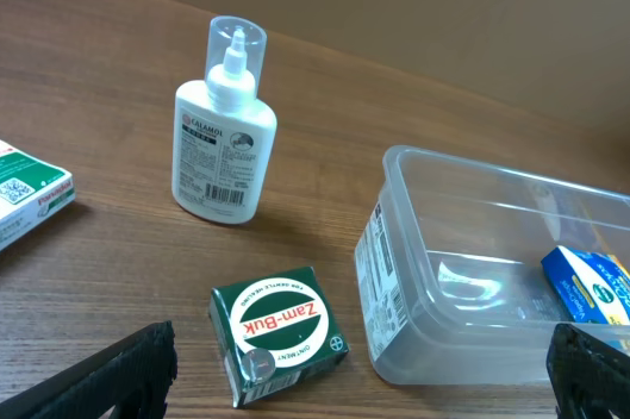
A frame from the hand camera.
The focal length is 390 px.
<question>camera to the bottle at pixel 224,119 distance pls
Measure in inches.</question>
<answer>9</answer>
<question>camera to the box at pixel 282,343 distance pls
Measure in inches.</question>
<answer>8</answer>
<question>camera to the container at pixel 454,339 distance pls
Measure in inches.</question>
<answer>8</answer>
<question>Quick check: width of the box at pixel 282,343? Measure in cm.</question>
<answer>6</answer>
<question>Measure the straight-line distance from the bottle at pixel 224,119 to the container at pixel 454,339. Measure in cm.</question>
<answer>18</answer>
